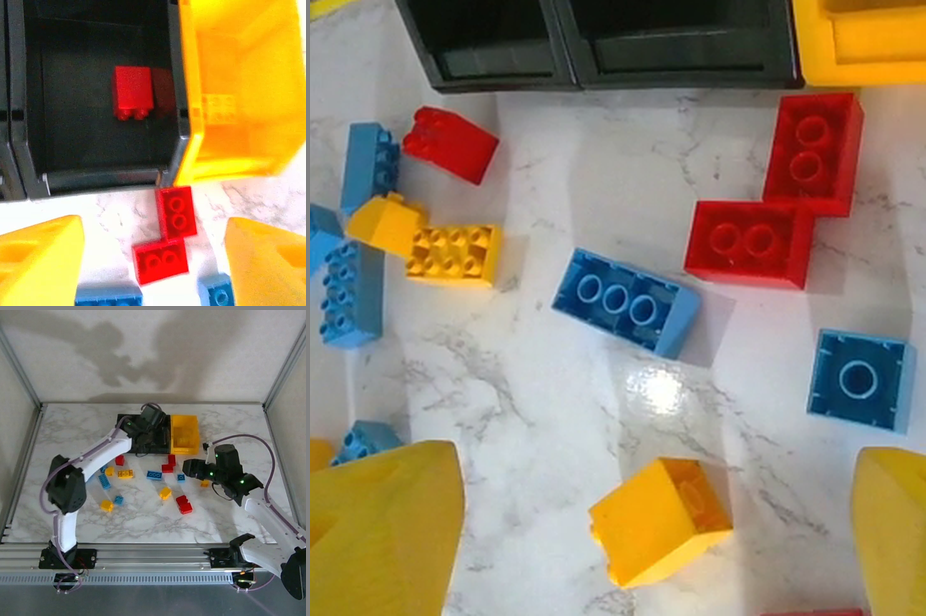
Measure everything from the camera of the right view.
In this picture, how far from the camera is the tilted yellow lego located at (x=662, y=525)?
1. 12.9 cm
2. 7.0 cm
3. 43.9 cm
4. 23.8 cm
4.
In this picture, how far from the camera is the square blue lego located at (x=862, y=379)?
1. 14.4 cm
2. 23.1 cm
2.
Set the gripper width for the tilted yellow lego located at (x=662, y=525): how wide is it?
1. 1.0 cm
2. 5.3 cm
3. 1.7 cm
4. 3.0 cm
2.
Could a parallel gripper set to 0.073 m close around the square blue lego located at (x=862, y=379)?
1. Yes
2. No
1.
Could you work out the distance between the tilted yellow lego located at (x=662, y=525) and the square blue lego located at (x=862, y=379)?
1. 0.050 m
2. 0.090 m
2.
